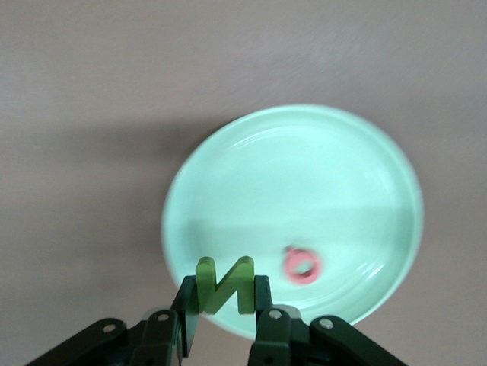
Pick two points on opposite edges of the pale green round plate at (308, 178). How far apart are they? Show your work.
True span ≈ 19.4 cm
Opposite edges: (178, 173), (419, 244)
Span in the image = sqrt((419 - 178)^2 + (244 - 173)^2) = 251 px
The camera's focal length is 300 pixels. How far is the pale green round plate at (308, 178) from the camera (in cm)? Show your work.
Depth = focal length * true span / span in the image = 300 * 19.4 / 251 = 23.2 cm
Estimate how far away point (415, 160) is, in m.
0.239
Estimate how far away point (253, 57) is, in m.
0.217
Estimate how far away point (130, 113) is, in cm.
22.7
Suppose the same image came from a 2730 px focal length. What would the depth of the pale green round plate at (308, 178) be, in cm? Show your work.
Depth = focal length * true span / span in the image = 2730 * 19.4 / 251 = 211.0 cm
